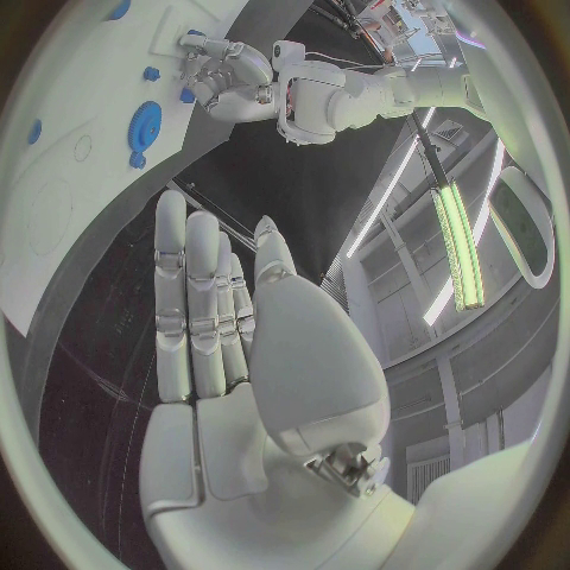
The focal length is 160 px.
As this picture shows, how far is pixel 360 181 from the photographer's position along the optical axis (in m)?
1.165

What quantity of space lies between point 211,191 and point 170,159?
829mm

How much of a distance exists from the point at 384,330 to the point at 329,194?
2024mm

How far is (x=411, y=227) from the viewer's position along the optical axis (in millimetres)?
2209

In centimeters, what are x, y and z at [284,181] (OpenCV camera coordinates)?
(3.4, -60.5, 108.3)

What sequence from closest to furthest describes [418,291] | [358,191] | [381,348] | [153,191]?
[153,191] < [358,191] < [418,291] < [381,348]

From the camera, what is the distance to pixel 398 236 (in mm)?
2022

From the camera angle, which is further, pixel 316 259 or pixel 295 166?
pixel 316 259

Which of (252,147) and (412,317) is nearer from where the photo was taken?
(252,147)

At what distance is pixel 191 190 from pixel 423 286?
2.646 metres

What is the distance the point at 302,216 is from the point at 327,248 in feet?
1.090

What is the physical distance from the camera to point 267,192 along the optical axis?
1.094 meters

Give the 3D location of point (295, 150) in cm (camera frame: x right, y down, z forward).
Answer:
(11.0, -77.6, 100.3)

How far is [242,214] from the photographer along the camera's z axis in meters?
1.104

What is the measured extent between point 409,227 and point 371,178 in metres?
1.844

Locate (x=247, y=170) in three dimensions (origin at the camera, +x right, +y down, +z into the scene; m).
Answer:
(-0.227, -0.641, 1.007)

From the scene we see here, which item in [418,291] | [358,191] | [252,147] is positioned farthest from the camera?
[418,291]

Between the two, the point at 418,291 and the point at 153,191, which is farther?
the point at 418,291

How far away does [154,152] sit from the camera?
0.194 metres

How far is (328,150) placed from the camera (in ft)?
3.389

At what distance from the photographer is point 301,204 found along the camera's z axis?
1.172m

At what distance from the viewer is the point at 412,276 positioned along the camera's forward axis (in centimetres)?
177.3

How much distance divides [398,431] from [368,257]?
2449 mm
